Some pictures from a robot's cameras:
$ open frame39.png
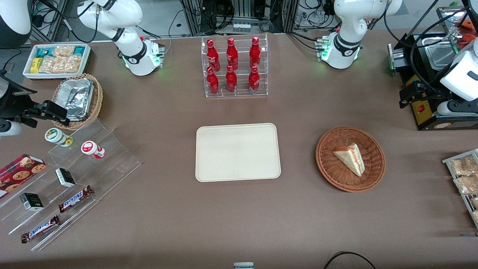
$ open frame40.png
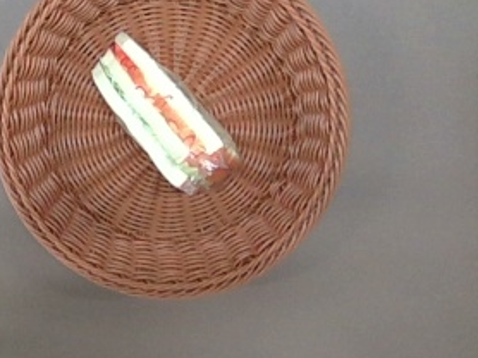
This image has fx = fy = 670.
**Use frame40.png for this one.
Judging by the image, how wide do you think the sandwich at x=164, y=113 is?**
About 2.1 inches.

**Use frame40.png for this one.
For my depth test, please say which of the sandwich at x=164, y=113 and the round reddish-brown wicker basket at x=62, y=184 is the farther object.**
The round reddish-brown wicker basket.

